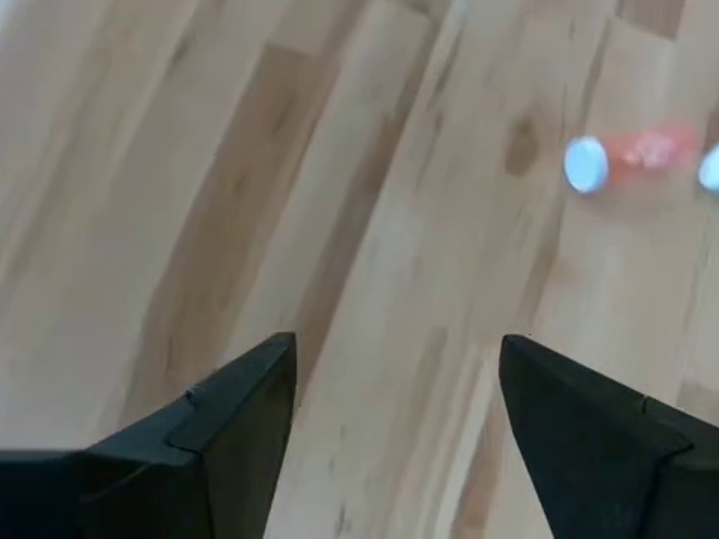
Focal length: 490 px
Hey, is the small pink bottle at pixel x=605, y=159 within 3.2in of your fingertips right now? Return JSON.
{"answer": false}

